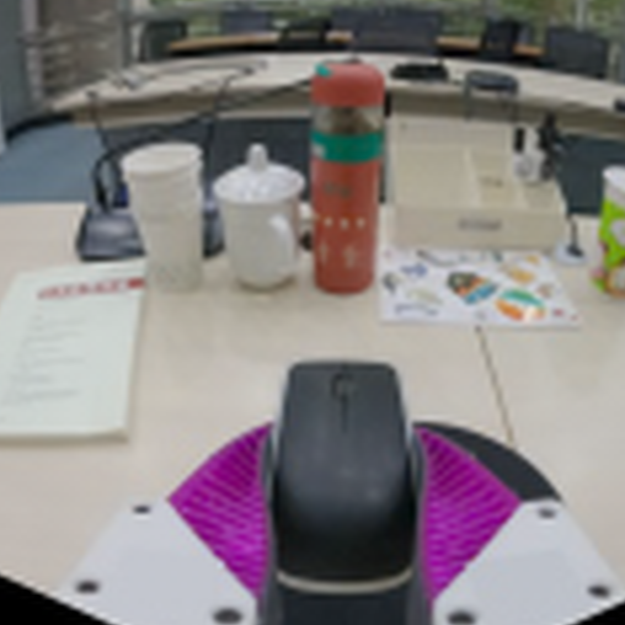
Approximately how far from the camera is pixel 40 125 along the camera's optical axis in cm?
425.2

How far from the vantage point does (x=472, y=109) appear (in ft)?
4.58

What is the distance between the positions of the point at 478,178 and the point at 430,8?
4.91 meters

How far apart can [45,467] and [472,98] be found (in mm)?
1535

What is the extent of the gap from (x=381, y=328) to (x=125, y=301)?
25.8 cm

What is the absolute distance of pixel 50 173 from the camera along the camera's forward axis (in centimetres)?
293.7

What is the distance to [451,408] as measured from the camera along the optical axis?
1.158 feet

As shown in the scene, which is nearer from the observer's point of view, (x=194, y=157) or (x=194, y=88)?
(x=194, y=157)

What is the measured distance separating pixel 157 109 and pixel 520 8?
473.0 centimetres

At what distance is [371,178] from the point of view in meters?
0.41

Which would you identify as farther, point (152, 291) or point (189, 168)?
point (152, 291)

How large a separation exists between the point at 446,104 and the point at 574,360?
4.252ft

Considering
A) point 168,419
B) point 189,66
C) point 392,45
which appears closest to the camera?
point 168,419

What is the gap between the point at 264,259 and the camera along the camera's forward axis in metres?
0.46

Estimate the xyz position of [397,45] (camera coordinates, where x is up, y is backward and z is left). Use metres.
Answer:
(1.413, -2.170, -0.444)

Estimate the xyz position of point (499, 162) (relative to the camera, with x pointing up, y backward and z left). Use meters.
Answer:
(0.191, -0.551, -0.243)

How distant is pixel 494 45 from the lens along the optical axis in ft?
7.86

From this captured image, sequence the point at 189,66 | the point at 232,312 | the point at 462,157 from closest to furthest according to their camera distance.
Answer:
1. the point at 232,312
2. the point at 462,157
3. the point at 189,66

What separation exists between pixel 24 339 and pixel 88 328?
0.07 metres

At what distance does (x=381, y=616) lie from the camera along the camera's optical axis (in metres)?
0.22

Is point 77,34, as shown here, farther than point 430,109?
Yes

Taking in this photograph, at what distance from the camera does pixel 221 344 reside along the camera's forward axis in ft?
1.38

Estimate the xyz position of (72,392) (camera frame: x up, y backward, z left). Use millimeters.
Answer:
(-72, -352, 201)
